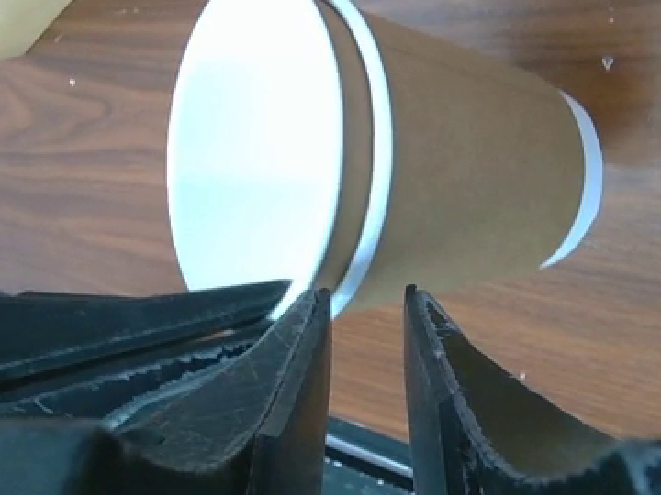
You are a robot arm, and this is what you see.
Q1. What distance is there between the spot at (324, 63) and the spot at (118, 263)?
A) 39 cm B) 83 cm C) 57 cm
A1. A) 39 cm

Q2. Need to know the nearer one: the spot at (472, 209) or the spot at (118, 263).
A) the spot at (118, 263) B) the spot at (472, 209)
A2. B) the spot at (472, 209)

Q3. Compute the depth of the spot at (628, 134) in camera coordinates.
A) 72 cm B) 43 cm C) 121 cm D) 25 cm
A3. D) 25 cm

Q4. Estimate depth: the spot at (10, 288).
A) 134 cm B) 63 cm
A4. B) 63 cm

